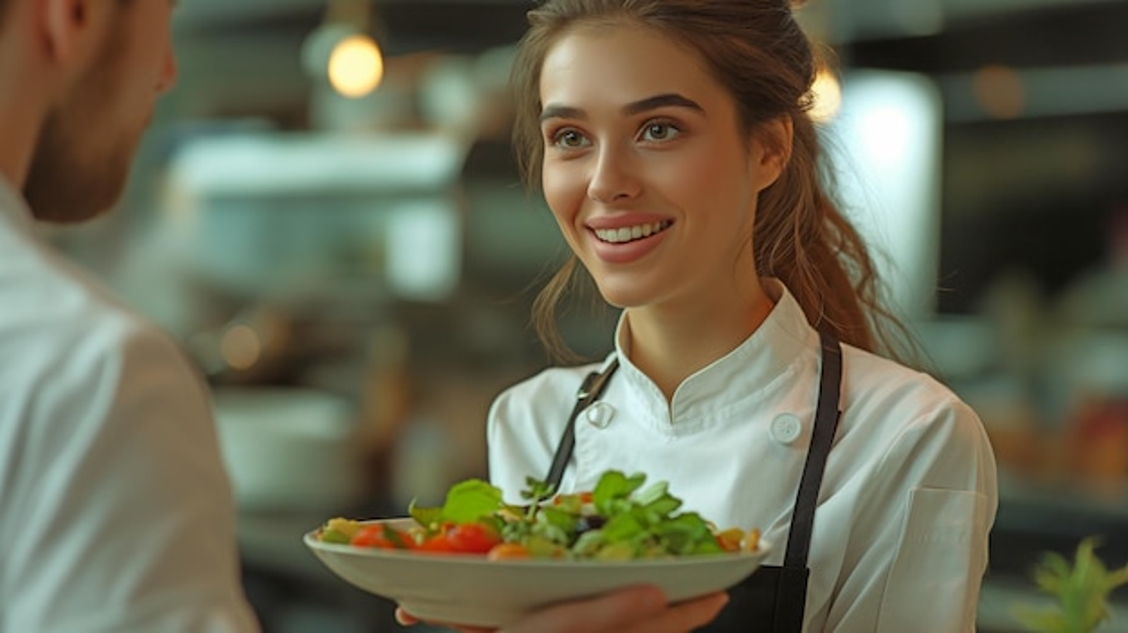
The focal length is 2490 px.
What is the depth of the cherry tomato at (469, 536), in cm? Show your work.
Opposite edges: (446, 537), (498, 538)
Real size ≈ 2.8 cm
Size in the image = sqrt((498 - 446)^2 + (538 - 537)^2) = 52 px
Depth = focal length * real size / size in the image = 2490 * 2.8 / 52 = 134.1 cm
